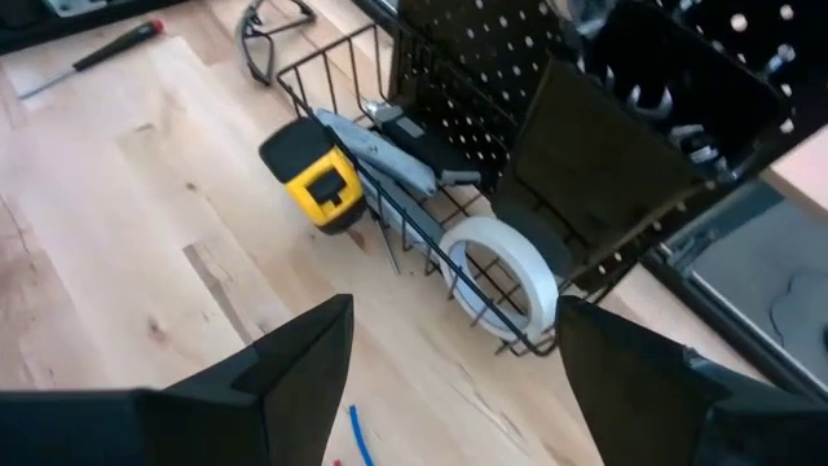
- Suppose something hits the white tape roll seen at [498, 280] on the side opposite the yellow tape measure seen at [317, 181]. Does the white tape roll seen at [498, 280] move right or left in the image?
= left
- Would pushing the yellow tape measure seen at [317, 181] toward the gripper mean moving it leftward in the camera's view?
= no
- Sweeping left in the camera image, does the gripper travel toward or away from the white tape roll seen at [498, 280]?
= away from
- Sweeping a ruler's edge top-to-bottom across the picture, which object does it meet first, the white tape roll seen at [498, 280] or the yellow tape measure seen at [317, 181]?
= the yellow tape measure
